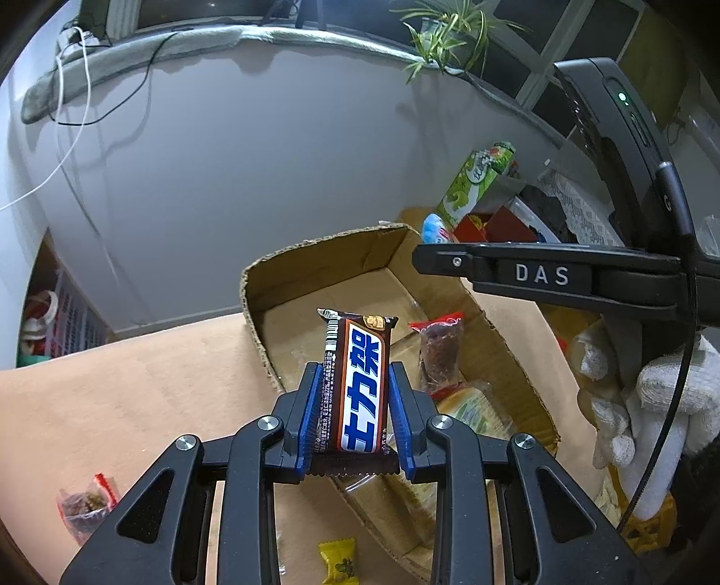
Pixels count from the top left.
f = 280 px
1. Which of these two is further from the camera: the point at (282, 92), the point at (242, 226)?
the point at (242, 226)
2. Which of these two is further from the camera: the point at (204, 214), the point at (535, 239)?
the point at (535, 239)
3. Which of these two is further from the camera: the point at (422, 143), the point at (330, 111)?
the point at (422, 143)
4. How far away from the viewer does the point at (295, 146) sit?
about 49.5 cm
5. Measure the straight-line distance from the point at (204, 214) to the point at (282, 92).
about 31.3 cm
6. What is the distance between the point at (422, 143) and the point at (330, 111), measured point to point?
about 26.7 cm
